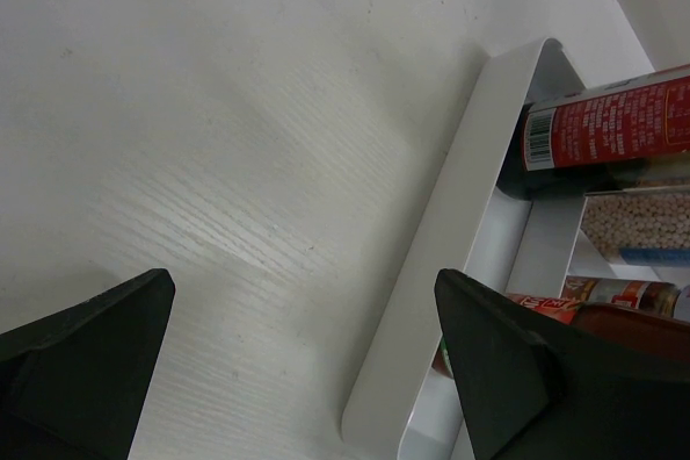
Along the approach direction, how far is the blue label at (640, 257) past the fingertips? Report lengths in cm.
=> about 9.5 cm
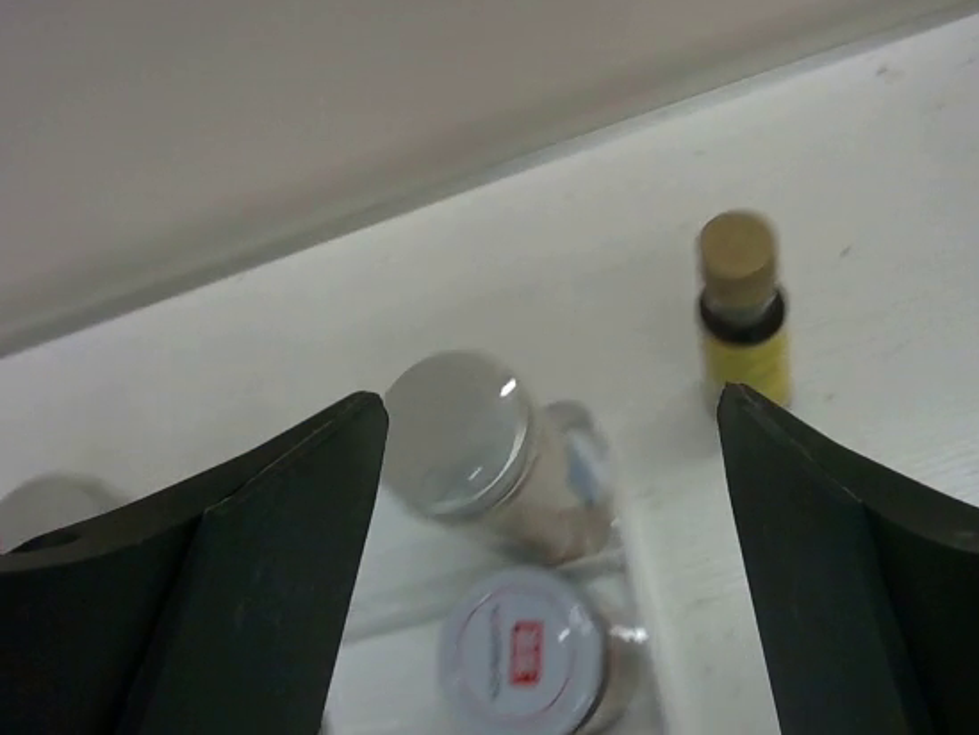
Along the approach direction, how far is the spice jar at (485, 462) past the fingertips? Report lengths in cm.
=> about 3.1 cm
